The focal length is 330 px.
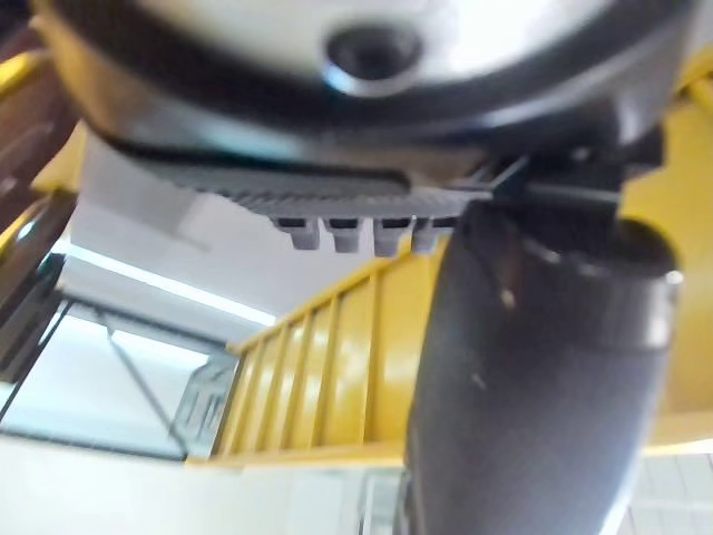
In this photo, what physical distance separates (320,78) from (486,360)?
4.5 centimetres

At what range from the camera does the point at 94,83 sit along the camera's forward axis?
4.3 cm

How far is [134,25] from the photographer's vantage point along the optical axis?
38 mm

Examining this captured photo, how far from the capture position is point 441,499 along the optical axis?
0.202ft

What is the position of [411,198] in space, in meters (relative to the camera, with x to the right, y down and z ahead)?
(0.007, -0.016, 0.061)

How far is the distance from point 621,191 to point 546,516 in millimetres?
50

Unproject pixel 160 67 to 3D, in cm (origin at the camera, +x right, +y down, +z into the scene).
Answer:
(-2.5, -2.6, 4.0)

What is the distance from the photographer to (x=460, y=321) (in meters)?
0.056

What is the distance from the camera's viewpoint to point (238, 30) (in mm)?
37

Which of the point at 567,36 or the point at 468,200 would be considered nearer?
the point at 567,36

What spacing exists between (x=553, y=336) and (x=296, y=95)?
0.046 metres

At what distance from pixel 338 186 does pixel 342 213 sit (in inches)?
0.85

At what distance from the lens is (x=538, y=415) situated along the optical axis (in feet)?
0.157

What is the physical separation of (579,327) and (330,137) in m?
0.042

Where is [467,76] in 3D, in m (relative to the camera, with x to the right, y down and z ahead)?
(0.011, -0.025, 0.039)

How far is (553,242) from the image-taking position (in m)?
0.045

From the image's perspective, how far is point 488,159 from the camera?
48 millimetres

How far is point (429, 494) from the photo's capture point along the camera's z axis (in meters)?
0.064

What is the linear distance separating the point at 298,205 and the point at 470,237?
1.42 inches

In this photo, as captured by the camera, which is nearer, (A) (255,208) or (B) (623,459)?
(B) (623,459)

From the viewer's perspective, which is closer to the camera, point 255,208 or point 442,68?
point 442,68
